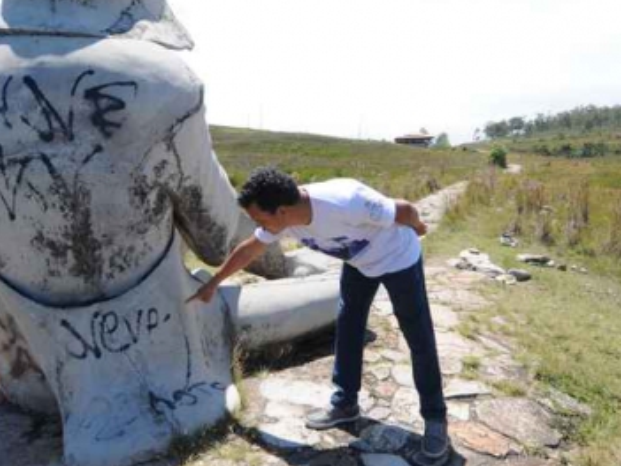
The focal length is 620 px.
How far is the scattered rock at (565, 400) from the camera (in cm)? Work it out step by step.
Edges: (540, 391), (588, 416)
Physical size ~ 31.0 cm
Apparent size = sqrt((588 - 540)**2 + (416 - 391)**2) = 54 px
Distance = focal length * physical size / apparent size = 620 * 31.0 / 54 = 355.9 cm
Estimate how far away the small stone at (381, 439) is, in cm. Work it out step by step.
Edges: (356, 438), (408, 441)
Physical size ~ 25.1 cm
Apparent size = sqrt((408 - 356)**2 + (441 - 438)**2) = 52 px
Distance = focal length * physical size / apparent size = 620 * 25.1 / 52 = 299.3 cm
